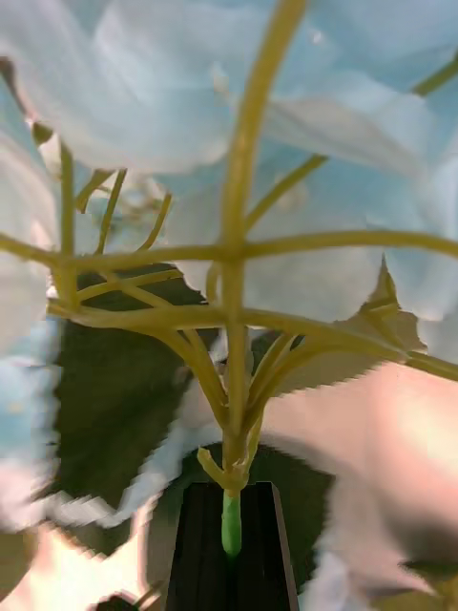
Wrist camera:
The depth at the spot at <444, 435> is 0.171 m.
The camera sees the spot at <381, 556> at a depth of 0.205 m.
The actual distance between the spot at <381, 556> and the spot at <343, 536> is close to 0.021 m.
Straight-line distance, the spot at <353, 371> to the spot at <365, 525>: 0.093 m.
Relative to the camera, the spot at <343, 536> sits at a depth of 0.211 m.
The spot at <434, 425> is at a depth of 0.172 m.
The range from the camera to the spot at <365, 525> is 0.203 m.
The spot at <319, 446> has a depth from the camera of 0.200 m.
